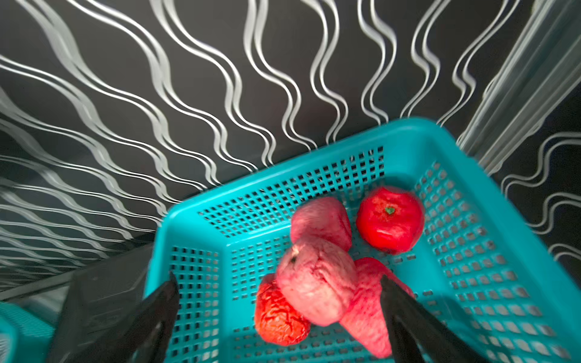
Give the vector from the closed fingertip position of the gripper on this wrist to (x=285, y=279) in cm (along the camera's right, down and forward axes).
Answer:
(0.3, 3.6, 9.0)

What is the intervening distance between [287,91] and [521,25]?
193 millimetres

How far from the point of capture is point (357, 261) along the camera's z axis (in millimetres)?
208

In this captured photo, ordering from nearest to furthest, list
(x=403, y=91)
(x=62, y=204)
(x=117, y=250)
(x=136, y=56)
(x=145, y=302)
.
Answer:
(x=145, y=302)
(x=136, y=56)
(x=403, y=91)
(x=62, y=204)
(x=117, y=250)

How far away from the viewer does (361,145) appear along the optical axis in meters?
0.22

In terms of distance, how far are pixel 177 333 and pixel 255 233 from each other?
0.467ft

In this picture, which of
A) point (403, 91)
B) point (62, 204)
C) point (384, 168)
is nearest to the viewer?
point (403, 91)

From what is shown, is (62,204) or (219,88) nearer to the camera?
(219,88)

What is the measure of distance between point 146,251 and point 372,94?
359mm

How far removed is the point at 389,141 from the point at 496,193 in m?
0.09

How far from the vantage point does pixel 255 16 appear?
0.14 meters

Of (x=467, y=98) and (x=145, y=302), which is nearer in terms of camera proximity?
(x=145, y=302)

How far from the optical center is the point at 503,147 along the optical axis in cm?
24.8

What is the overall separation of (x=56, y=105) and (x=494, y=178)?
492mm

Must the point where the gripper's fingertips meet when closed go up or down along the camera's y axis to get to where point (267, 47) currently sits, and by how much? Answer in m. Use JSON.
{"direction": "up", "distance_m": 0.141}

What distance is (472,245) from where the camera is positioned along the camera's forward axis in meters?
0.18

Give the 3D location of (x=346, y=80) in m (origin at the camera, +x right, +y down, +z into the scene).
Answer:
(0.058, -0.080, 0.181)

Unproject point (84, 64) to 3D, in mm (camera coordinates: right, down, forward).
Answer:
(-142, -76, 146)

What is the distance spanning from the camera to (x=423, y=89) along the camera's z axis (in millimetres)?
198

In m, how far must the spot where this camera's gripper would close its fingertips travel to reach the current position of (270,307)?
0.14

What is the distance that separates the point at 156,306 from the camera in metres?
0.08

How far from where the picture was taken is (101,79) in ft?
0.51

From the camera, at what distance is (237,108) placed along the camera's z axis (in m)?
0.19

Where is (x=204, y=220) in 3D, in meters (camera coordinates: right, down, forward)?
(-0.107, 0.055, 0.282)

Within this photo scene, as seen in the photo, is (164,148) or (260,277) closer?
(164,148)

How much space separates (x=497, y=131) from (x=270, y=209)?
0.29 meters

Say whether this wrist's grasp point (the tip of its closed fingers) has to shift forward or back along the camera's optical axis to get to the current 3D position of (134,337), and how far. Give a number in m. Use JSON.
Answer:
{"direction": "back", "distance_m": 0.026}
